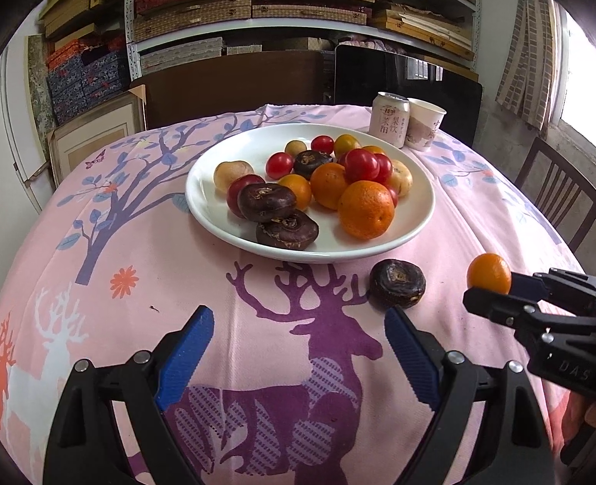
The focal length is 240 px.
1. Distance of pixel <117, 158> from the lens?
34 cm or so.
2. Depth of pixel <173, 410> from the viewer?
That's 10 cm.
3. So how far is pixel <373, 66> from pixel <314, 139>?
Around 88 cm.
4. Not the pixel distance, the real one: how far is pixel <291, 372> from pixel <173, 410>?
Close to 8 cm.
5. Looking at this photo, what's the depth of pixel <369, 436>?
About 10 cm.
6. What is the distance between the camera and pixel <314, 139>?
Depth: 29 cm.
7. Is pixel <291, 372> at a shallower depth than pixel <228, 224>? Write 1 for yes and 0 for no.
1
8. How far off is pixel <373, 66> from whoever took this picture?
I'd estimate 81 cm.
